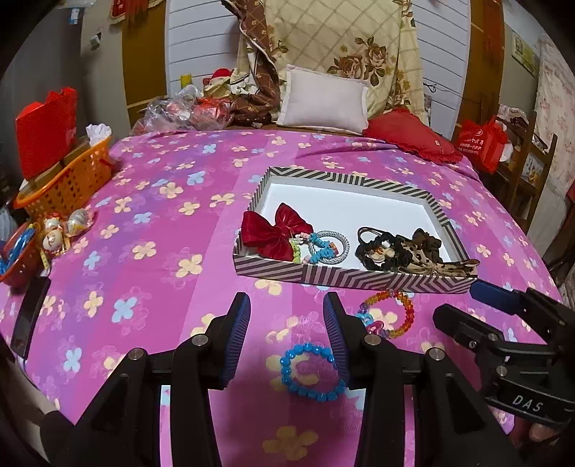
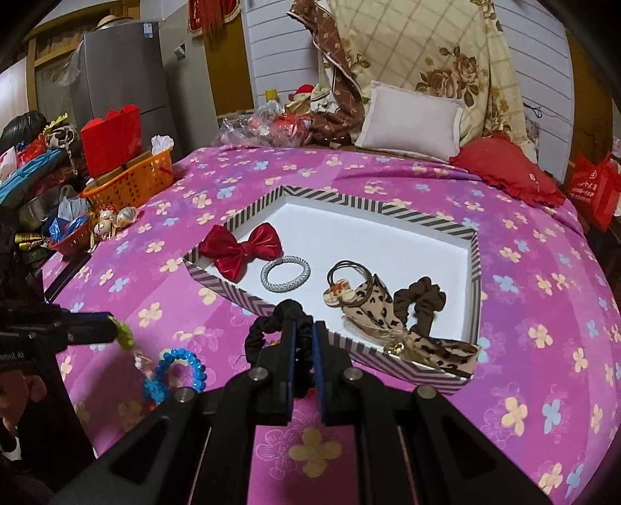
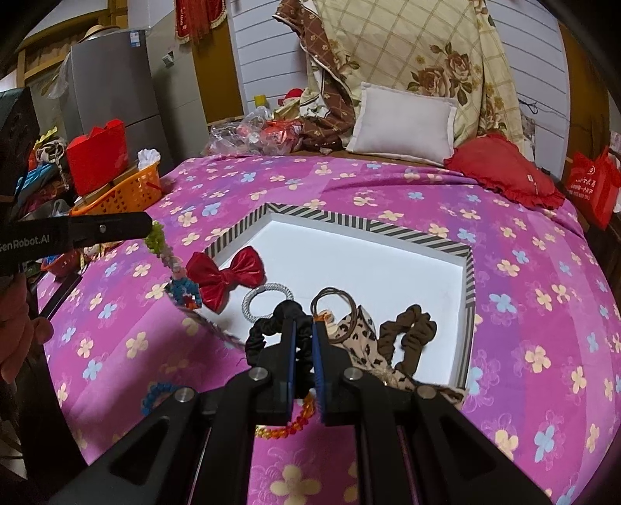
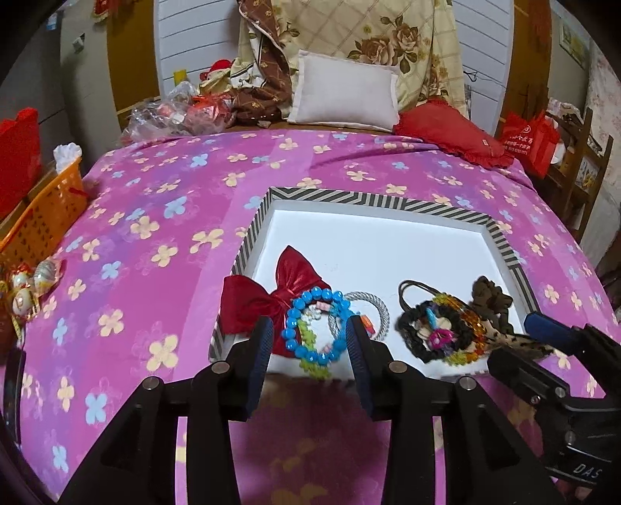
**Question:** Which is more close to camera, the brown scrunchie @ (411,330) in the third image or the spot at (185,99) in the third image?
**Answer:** The brown scrunchie @ (411,330) in the third image

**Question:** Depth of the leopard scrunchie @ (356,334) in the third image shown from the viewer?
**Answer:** 19.7 centimetres

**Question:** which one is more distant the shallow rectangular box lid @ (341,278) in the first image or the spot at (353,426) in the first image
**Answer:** The shallow rectangular box lid @ (341,278) in the first image

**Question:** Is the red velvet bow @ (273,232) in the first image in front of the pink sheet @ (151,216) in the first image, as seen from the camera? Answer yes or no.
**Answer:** Yes

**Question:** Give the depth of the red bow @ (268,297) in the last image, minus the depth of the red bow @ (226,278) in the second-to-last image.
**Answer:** -8.7 centimetres

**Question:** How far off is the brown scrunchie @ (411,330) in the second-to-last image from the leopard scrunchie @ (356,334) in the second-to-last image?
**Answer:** 5.0 centimetres

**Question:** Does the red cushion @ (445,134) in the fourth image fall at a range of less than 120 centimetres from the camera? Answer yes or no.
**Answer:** Yes

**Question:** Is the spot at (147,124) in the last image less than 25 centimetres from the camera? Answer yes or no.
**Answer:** No

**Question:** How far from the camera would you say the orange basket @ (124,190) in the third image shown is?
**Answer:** 50.4 centimetres

